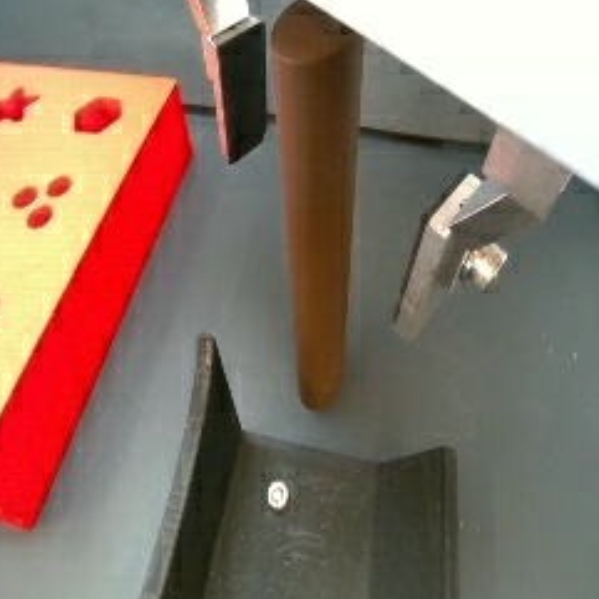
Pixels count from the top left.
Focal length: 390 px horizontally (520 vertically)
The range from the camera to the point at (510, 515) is 7.3 inches.
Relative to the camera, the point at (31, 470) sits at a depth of 7.3 inches.
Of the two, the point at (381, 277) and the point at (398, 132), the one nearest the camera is the point at (381, 277).
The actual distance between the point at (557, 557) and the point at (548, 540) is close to 0.2 inches.
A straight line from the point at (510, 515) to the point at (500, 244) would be 5.4 inches long.
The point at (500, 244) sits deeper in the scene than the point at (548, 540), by 3.3 inches.
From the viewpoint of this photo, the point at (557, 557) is 7.0 inches away.
